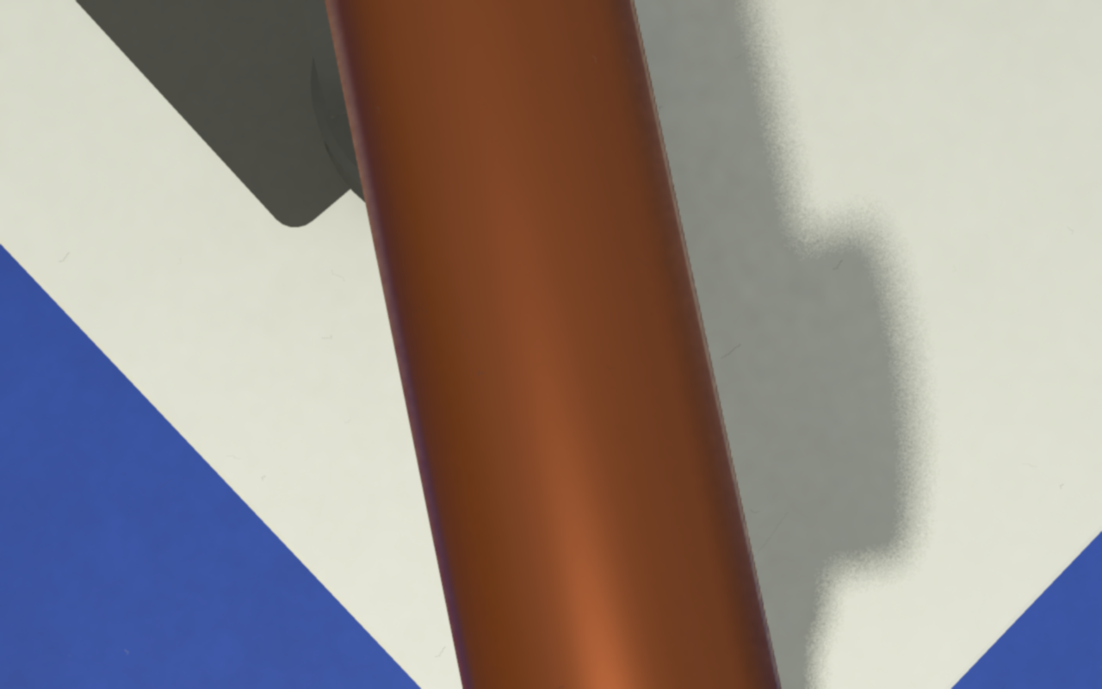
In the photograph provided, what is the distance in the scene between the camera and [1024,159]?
86.3 cm

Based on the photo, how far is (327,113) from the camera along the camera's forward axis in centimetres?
83.2

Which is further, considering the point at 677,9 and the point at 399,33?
the point at 677,9

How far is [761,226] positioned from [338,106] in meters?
0.232

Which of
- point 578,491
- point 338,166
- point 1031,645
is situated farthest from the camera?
point 1031,645

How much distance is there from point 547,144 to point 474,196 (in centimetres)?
2.1

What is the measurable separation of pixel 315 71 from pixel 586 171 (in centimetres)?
42.1

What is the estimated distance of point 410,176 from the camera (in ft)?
1.468

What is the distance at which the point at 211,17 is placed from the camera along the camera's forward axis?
0.881 metres

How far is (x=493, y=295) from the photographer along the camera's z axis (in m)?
0.437

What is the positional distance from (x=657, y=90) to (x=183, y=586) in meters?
0.936

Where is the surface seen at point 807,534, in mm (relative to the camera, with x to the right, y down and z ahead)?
(113, 84, 820)

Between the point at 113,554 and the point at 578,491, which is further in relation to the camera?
the point at 113,554

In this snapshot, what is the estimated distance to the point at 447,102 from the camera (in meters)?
0.442

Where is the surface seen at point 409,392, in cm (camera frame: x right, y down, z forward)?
(-3.5, 1.2, 46.3)

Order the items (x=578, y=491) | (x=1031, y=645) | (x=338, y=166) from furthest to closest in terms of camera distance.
(x=1031, y=645) → (x=338, y=166) → (x=578, y=491)

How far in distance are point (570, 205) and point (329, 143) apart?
0.411m

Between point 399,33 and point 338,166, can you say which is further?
point 338,166

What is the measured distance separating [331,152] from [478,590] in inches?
16.59

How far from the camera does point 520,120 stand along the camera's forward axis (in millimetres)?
439

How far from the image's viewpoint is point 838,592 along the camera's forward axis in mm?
813

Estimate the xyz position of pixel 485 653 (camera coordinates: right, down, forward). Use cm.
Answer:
(-1.6, 7.4, 44.4)

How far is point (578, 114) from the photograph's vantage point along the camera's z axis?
443mm
